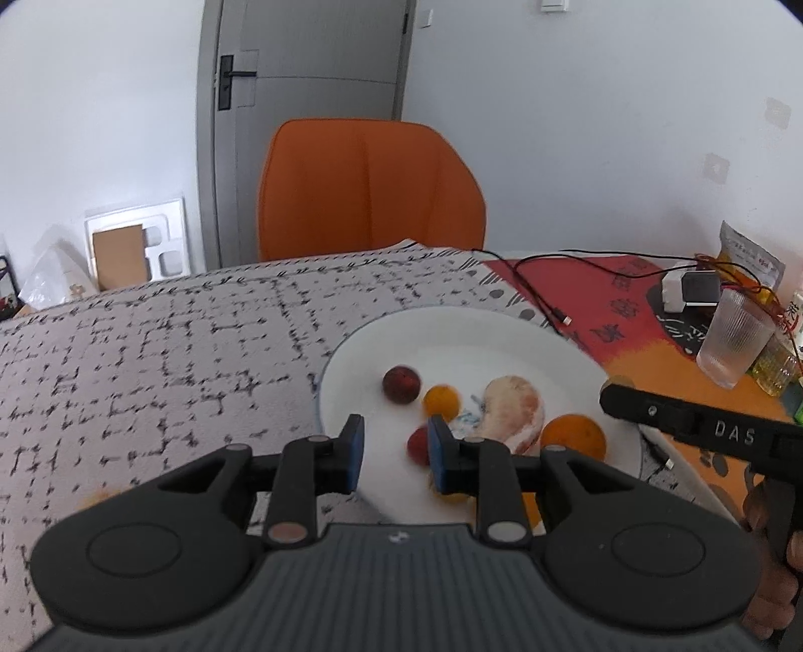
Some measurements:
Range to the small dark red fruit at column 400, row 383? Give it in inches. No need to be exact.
9 in

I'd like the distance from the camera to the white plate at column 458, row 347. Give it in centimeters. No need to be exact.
29 cm

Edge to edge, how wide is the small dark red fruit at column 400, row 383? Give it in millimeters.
25 mm

